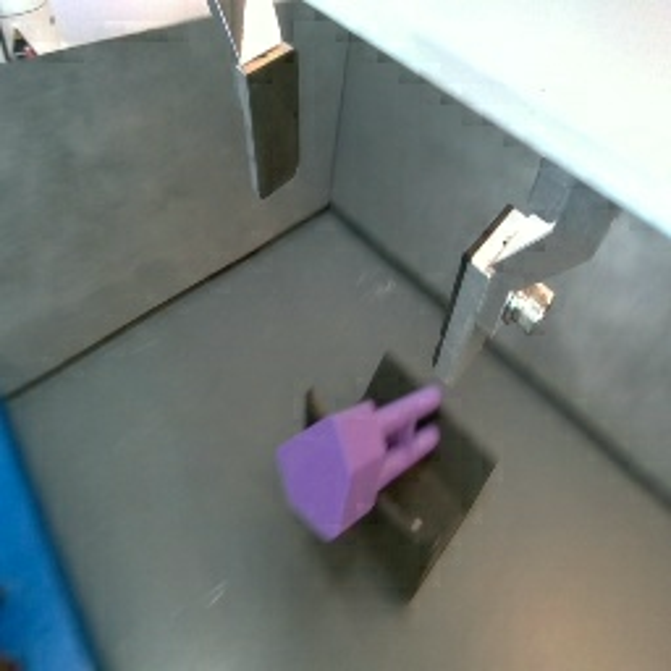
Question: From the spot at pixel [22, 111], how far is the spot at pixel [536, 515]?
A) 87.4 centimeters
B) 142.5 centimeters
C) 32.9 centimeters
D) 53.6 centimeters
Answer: D

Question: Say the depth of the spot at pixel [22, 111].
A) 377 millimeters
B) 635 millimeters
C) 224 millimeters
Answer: A

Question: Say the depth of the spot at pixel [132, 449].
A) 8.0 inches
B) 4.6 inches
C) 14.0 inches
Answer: C

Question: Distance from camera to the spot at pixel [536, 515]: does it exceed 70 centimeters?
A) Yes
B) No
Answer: B

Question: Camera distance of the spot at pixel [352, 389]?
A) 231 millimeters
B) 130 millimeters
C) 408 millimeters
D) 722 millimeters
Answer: C

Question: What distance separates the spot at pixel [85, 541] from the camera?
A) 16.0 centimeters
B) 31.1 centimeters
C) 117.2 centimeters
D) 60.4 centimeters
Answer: B

